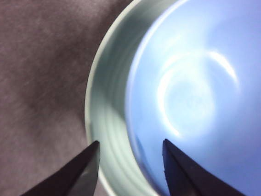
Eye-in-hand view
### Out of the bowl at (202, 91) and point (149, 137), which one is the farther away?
the bowl at (202, 91)

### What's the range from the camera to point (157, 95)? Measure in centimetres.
15.9 centimetres

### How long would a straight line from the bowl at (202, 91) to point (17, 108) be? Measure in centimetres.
14.1 centimetres

